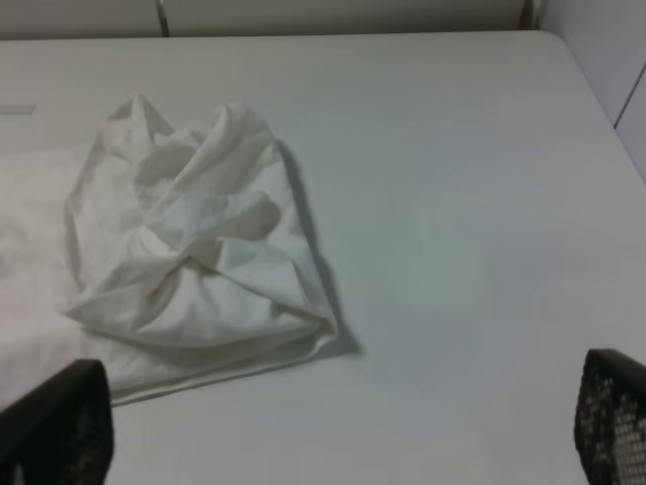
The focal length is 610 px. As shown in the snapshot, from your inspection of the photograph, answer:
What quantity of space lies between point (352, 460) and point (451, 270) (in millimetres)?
166

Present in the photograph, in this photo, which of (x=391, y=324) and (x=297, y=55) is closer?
(x=391, y=324)

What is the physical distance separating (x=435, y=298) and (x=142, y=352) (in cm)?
20.6

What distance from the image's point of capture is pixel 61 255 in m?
0.45

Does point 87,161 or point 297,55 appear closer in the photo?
point 87,161

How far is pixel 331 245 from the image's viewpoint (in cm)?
47.8

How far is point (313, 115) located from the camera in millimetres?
582

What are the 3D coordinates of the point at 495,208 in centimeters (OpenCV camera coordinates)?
(14.0, -2.8, 51.0)

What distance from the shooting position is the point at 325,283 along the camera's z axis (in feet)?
1.49

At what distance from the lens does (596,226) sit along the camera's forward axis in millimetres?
499

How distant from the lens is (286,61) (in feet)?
2.10

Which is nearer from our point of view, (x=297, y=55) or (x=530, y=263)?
(x=530, y=263)

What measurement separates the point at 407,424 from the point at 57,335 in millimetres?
231

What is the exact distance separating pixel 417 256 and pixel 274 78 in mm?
258

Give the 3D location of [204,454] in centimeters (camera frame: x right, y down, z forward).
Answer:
(-7.2, 12.6, 36.9)

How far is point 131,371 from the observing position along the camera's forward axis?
39.5 centimetres

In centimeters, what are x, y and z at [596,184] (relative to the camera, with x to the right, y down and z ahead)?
(23.2, -5.0, 53.2)

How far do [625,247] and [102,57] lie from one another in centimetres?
52.1

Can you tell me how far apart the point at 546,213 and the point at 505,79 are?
18.7 cm

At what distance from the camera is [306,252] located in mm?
445

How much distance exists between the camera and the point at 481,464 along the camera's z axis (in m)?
0.37
